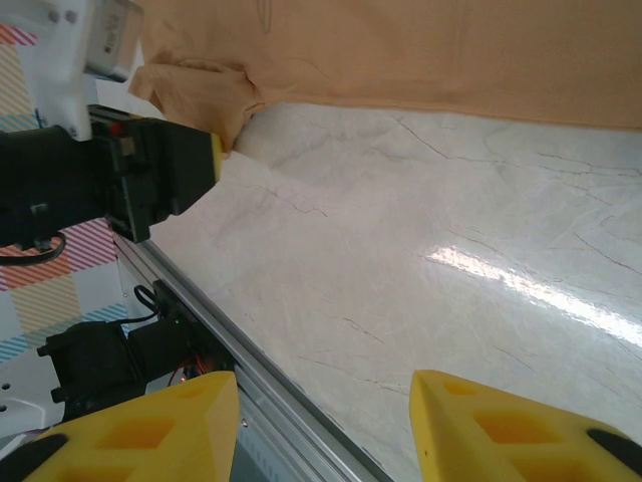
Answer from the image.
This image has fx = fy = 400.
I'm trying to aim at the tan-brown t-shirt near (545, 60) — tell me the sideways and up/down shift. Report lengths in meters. right by 0.07 m, then up by 0.07 m
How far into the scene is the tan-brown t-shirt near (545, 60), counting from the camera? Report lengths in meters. 0.13 m
